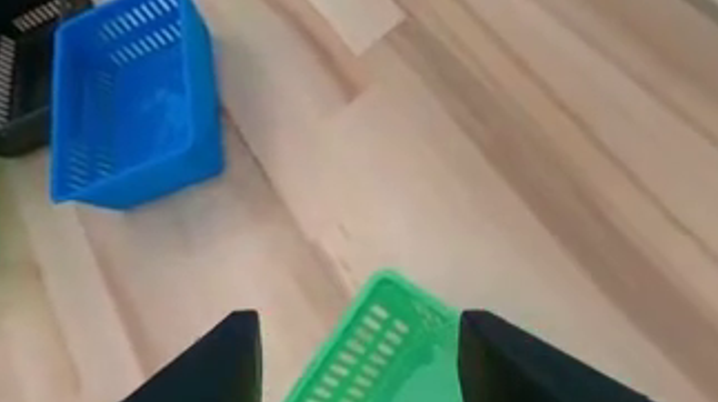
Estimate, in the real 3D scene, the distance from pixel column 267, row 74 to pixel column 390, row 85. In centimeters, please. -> 9.6 cm
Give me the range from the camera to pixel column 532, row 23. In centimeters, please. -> 44.4 cm
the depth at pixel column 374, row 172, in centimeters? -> 44.6 cm
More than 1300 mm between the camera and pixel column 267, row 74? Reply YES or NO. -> NO
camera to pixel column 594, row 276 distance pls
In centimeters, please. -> 37.4 cm
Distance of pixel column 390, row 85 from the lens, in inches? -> 18.3 in
